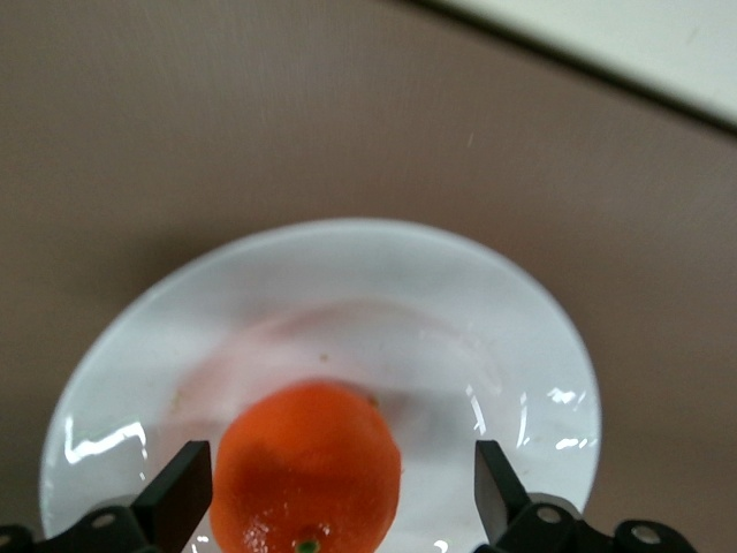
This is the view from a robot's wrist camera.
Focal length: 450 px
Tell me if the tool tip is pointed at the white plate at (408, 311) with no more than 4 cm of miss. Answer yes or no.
No

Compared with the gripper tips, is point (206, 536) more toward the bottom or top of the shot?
Bottom

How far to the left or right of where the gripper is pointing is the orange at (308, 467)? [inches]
Left 0.5 in

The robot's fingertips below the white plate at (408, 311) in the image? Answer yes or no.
Yes

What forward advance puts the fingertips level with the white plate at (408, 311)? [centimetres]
Roughly 3.1 cm

